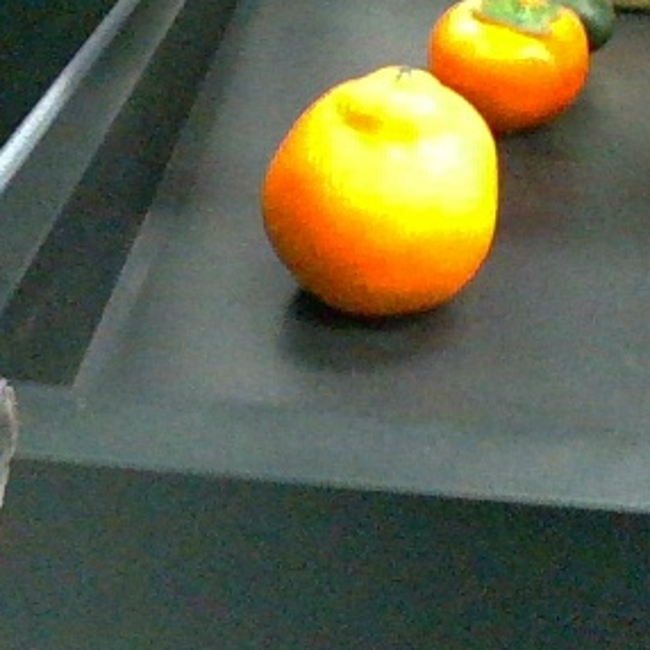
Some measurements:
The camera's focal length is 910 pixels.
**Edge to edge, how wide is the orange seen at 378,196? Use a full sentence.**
The width across the orange seen at 378,196 works out to 0.085 m.

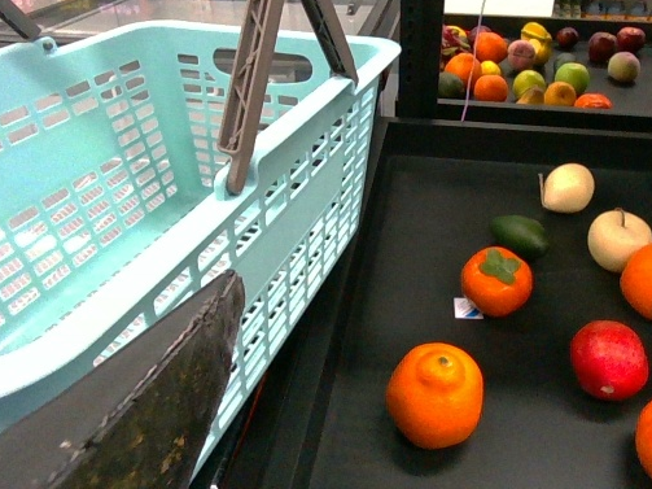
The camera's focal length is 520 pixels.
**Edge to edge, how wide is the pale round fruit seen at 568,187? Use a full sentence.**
The width across the pale round fruit seen at 568,187 works out to 0.081 m.

